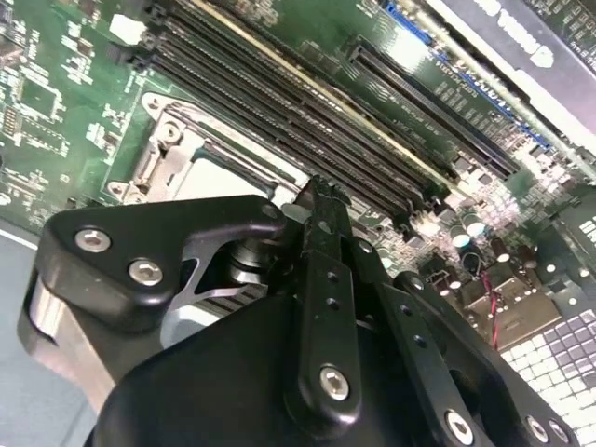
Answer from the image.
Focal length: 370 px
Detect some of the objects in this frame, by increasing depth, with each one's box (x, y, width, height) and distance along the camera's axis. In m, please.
- green motherboard: [0, 0, 583, 271]; 0.171 m
- red black cable: [480, 271, 18, 79]; 0.184 m

